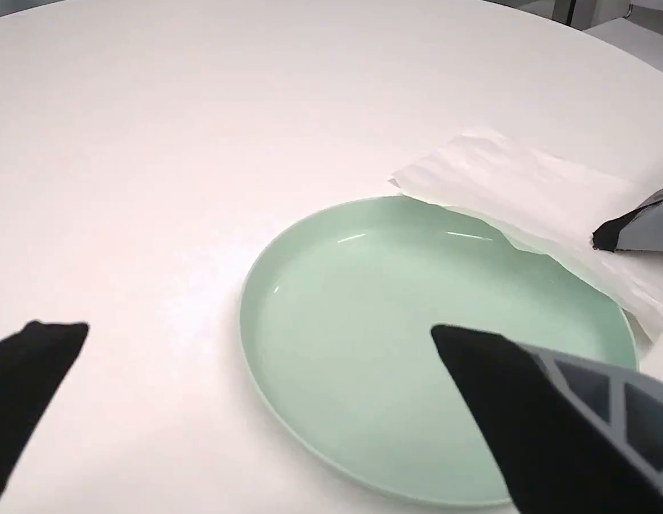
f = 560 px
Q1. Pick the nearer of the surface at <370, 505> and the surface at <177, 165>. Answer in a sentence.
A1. Of the surface at <370, 505> and the surface at <177, 165>, the camera is closer to the surface at <370, 505>.

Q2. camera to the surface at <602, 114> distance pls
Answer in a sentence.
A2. The camera sees the surface at <602, 114> at a depth of 491 millimeters.

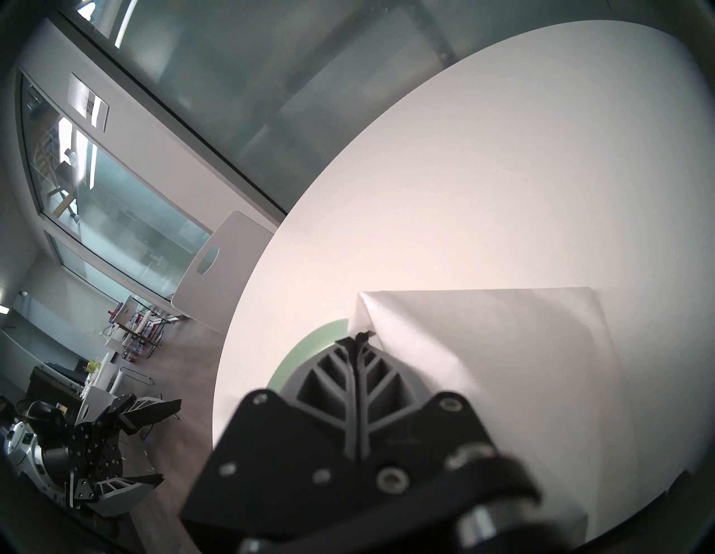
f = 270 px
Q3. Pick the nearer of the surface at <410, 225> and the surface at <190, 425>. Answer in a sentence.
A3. Of the surface at <410, 225> and the surface at <190, 425>, the camera is closer to the surface at <410, 225>.

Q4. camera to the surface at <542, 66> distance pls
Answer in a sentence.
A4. The camera sees the surface at <542, 66> at a depth of 345 millimeters.

